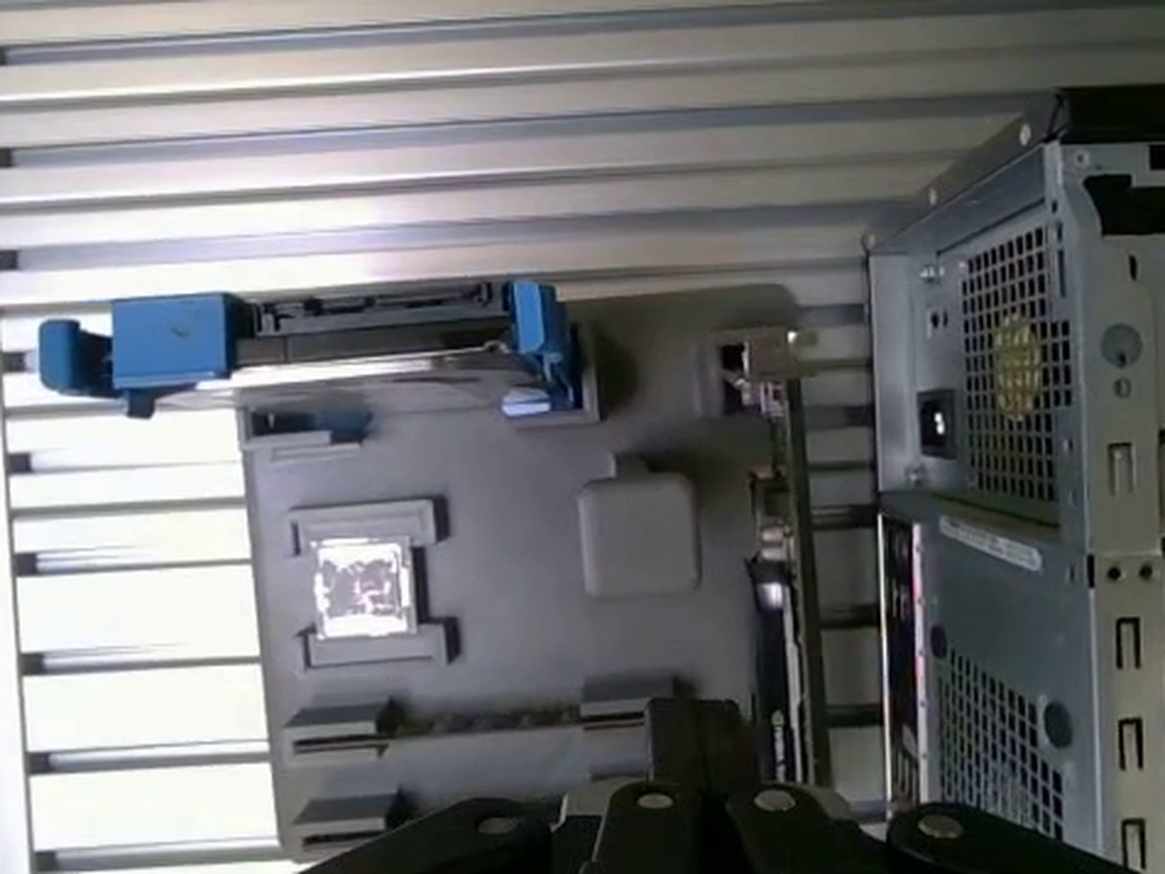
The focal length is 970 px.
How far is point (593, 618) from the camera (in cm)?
37.1
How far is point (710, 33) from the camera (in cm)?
37.5
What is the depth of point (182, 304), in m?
0.219
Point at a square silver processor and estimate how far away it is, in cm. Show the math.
Location: (365, 591)
Opposite edges: (313, 588), (414, 584)
Size in the image = √((414 - 313)² + (588 - 584)²) = 101 px
True size ≈ 3.7 cm
Depth = focal length × true size / size in the image = 970 × 3.7 / 101 = 35.5 cm
